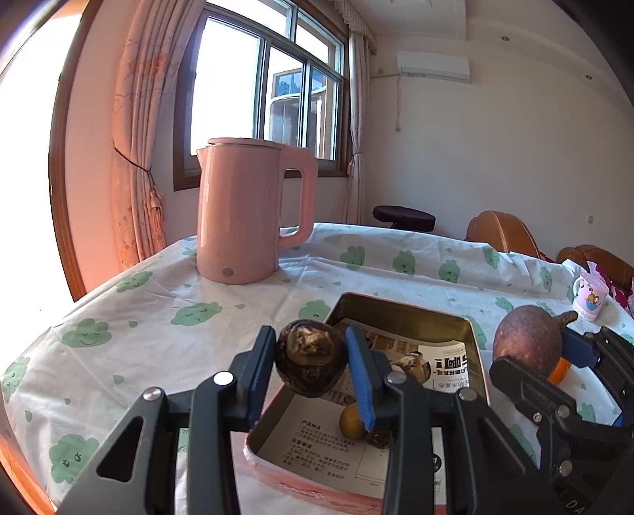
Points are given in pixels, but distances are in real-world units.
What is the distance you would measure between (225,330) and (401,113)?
2700mm

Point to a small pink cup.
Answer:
(591,297)

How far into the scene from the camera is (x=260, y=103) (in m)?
1.200

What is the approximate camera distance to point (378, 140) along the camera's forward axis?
7.412 ft

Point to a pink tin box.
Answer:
[313, 481]

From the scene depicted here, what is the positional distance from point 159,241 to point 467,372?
0.941 metres

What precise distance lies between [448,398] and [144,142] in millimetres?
956

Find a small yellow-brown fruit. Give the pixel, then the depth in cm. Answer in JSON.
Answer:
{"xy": [351, 425], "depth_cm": 14.1}

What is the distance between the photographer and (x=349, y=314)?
273mm

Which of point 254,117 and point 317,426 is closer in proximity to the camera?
point 317,426

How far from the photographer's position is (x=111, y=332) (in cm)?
20.0

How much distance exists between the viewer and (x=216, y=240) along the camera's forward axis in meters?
0.336

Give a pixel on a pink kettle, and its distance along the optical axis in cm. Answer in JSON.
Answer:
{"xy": [246, 210], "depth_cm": 33.0}

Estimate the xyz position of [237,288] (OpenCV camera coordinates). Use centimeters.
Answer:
(-10.5, 2.5, 34.3)

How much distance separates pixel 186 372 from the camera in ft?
0.629

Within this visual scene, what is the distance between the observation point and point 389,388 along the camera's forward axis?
0.238 ft

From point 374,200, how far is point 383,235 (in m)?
2.243

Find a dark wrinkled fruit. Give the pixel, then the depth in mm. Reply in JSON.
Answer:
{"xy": [311, 367], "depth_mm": 105}

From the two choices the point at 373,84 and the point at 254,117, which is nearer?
the point at 254,117

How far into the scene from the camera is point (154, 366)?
0.188 metres

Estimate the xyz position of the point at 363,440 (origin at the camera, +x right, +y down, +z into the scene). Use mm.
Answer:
(40, 126, 145)

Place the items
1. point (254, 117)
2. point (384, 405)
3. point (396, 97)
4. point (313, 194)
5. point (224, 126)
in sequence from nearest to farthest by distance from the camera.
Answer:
point (384, 405) < point (313, 194) < point (224, 126) < point (254, 117) < point (396, 97)
